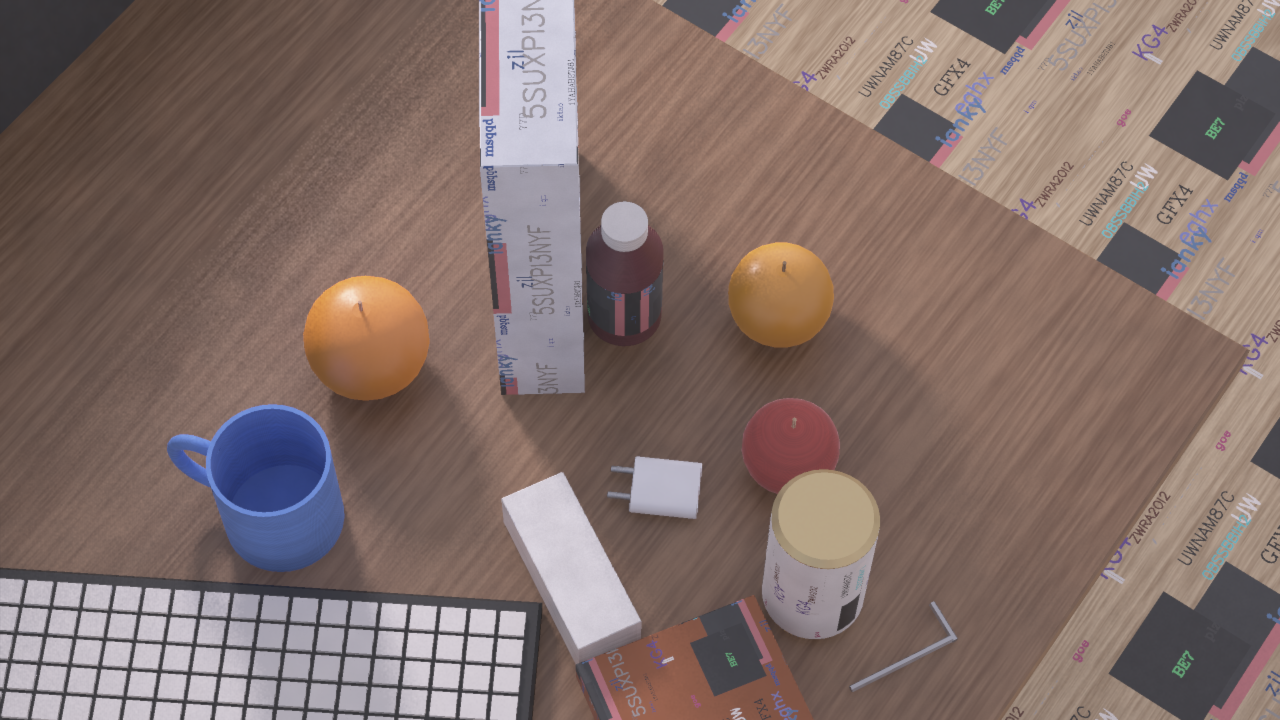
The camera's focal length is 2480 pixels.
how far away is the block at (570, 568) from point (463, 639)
0.3 feet

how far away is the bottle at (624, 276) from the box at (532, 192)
0.6 feet

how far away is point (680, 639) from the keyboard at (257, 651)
0.9 feet

